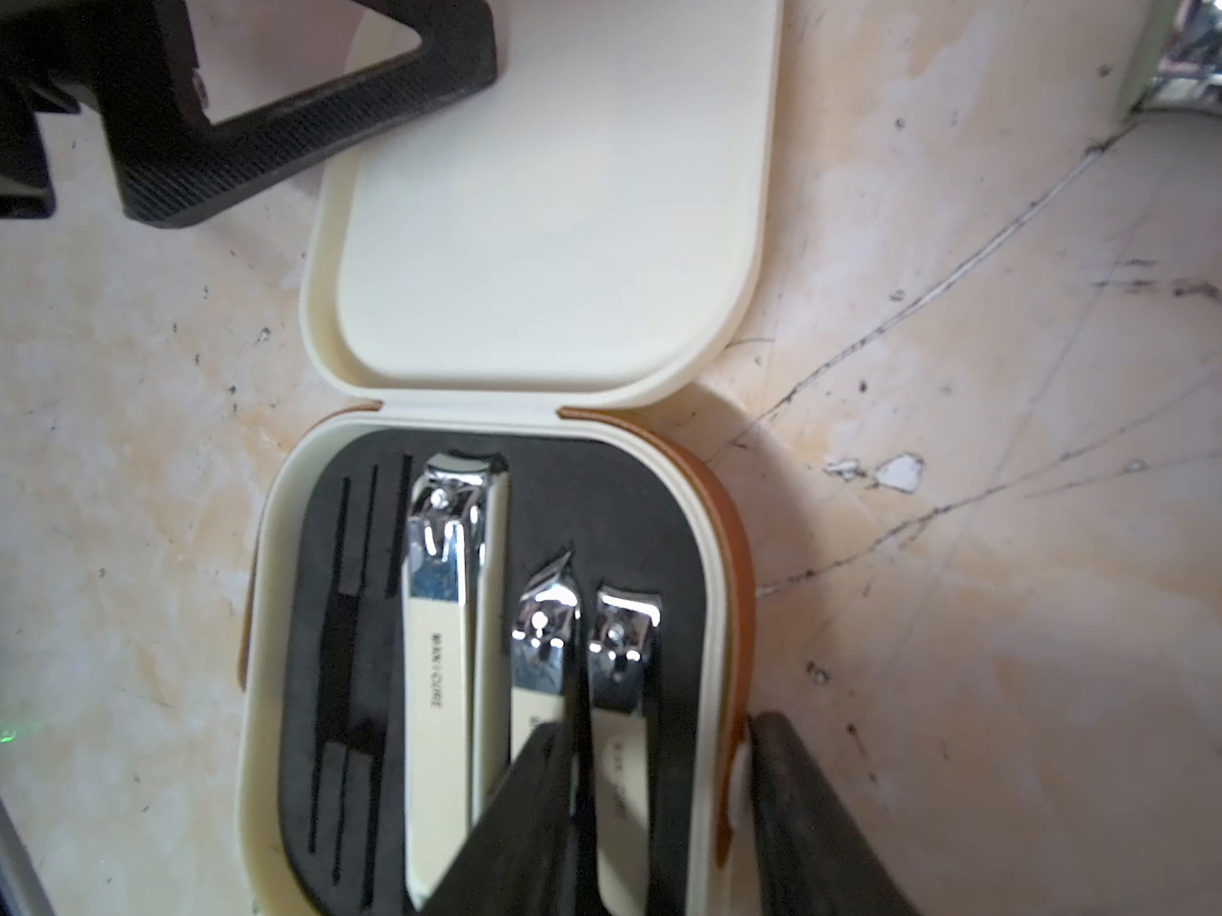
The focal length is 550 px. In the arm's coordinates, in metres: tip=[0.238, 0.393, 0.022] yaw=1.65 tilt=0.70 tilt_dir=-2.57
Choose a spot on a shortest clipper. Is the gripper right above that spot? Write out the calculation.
Shortest clipper: pixel (624, 650)
Going straight down, the gripper lands at: (649, 770)
Gap right in the picture ≈ 0.000 m
Gap up in the picture ≈ 0.020 m
Picture right, in the arm's axes = (cos(yaw), sin(yaw)) = (cos(1.65), sin(1.65)) = (-0.079, 0.997)
Picture up, in the arm's axes = (-sin(yaw), cos(yaw)) = (-0.997, -0.079)
Move = gap right × picture right + gap up × picture up = 0.000 × (-0.079, 0.997) + 0.020 × (-0.997, -0.079) = (-0.020, -0.002) m
New position = tip + move = (0.238, 0.393) + (-0.020, -0.002) = (0.218, 0.391) m
Length of the move = √((-0.020)² + (-0.002)²) = 0.02010 m
Lined up (within 0.02 m)? 0.02010 ≥ 0.02, so no
